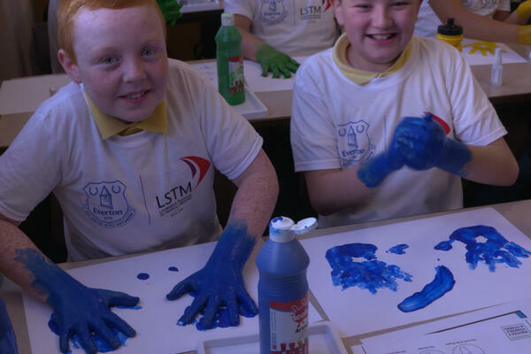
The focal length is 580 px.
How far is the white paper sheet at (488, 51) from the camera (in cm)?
220.5
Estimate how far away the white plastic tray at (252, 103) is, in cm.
180.7
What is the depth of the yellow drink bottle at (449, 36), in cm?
202.1
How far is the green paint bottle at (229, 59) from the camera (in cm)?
180.5
